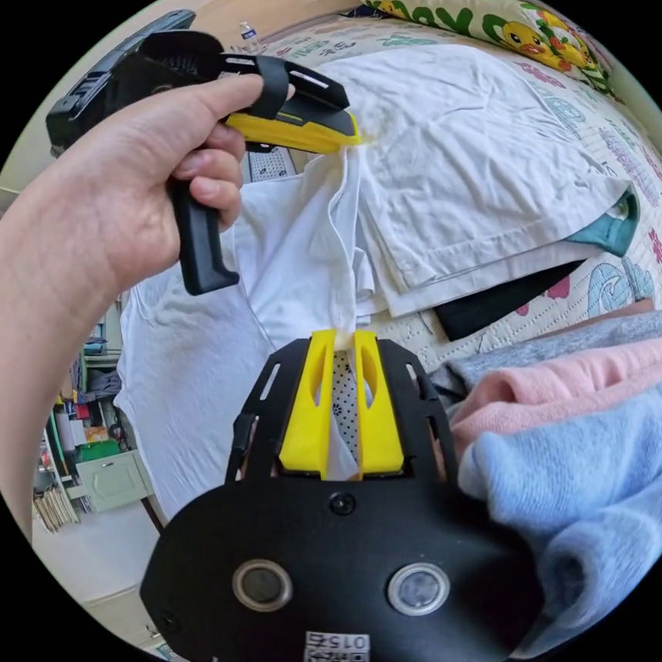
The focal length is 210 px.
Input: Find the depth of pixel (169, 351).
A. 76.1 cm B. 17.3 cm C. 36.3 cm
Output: C. 36.3 cm
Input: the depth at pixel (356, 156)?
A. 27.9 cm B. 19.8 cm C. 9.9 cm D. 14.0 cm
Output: B. 19.8 cm
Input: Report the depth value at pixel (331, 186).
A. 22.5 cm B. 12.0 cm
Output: A. 22.5 cm
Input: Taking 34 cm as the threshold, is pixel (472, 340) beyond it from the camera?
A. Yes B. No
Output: B. No
